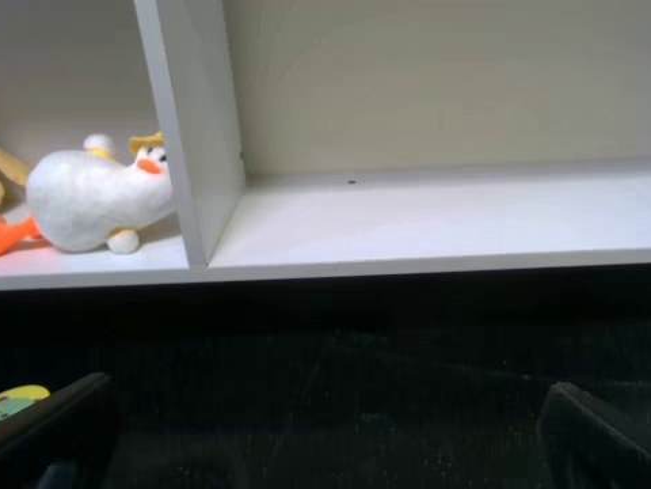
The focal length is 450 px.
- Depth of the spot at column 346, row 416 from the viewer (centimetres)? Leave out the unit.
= 30.2
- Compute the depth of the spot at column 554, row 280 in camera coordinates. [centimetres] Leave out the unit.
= 42.3
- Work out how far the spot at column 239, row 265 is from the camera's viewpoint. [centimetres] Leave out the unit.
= 31.2
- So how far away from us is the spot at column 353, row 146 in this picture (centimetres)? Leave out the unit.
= 45.4
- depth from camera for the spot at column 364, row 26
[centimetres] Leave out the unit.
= 40.3
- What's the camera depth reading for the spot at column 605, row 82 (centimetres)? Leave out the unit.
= 42.3
